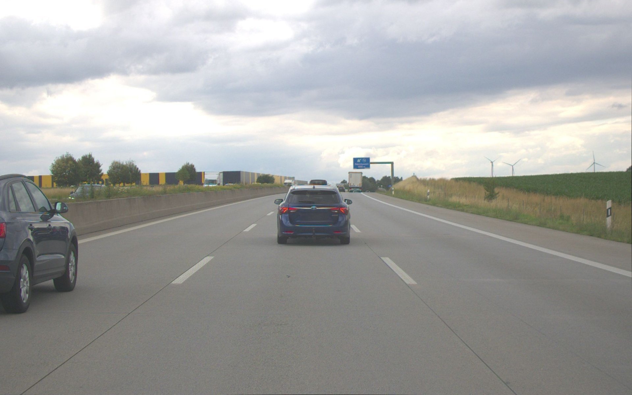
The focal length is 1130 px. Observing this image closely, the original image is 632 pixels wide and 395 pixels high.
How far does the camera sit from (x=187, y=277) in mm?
17394

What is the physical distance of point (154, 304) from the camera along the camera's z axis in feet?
45.6

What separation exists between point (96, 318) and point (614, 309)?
6193 millimetres

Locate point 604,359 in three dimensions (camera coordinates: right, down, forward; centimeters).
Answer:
(254, 144, 984)

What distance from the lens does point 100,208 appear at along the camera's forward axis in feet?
110

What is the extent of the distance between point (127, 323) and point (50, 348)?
6.19 feet

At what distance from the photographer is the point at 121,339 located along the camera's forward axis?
10.9 m

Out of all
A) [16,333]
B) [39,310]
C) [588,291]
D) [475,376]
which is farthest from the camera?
[588,291]

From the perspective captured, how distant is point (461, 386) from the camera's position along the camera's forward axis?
331 inches

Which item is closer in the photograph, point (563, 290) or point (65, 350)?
point (65, 350)

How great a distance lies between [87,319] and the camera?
1234 cm

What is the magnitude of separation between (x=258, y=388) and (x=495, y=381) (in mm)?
1882

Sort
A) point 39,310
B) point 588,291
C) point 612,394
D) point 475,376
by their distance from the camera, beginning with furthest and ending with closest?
point 588,291
point 39,310
point 475,376
point 612,394

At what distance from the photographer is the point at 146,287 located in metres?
16.2

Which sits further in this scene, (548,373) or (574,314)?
(574,314)

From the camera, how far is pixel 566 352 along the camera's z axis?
1017 centimetres

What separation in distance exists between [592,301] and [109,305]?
247 inches

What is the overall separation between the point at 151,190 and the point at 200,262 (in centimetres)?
2500

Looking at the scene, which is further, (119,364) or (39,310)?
(39,310)

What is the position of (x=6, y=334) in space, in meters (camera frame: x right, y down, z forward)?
(-3.04, 1.38, 11.14)

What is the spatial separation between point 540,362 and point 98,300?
653 centimetres

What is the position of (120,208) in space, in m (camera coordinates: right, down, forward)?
(-6.30, 0.49, 36.73)

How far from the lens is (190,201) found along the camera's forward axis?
183 ft
